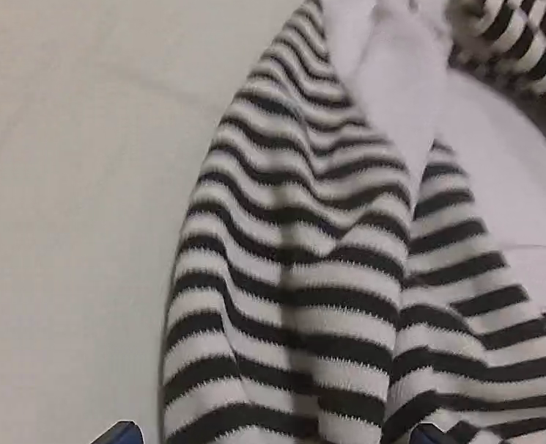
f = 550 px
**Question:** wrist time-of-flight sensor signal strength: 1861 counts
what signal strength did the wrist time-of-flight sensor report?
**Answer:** 1861 counts

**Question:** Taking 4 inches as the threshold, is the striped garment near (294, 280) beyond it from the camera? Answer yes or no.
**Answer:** yes

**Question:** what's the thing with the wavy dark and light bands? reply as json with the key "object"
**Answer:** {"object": "garment"}

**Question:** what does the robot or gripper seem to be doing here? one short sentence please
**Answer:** it seems to be handling a piece of clothing, maybe to pick it up or fold it.

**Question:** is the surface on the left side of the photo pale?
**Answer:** yes, it's pale

